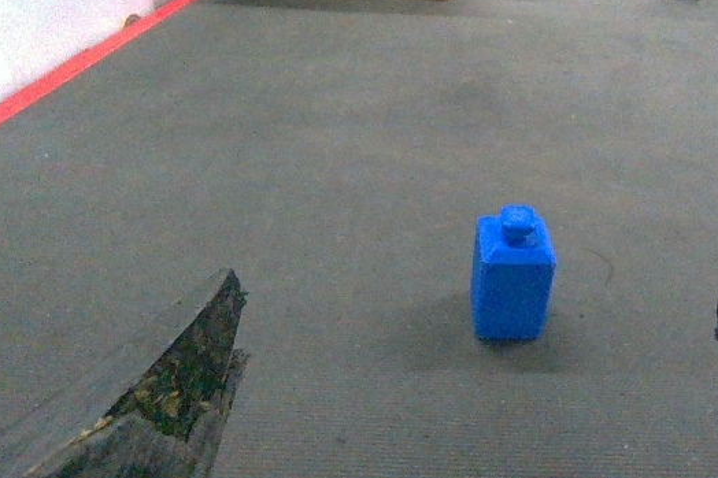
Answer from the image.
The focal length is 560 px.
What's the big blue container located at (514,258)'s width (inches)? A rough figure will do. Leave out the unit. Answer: 2
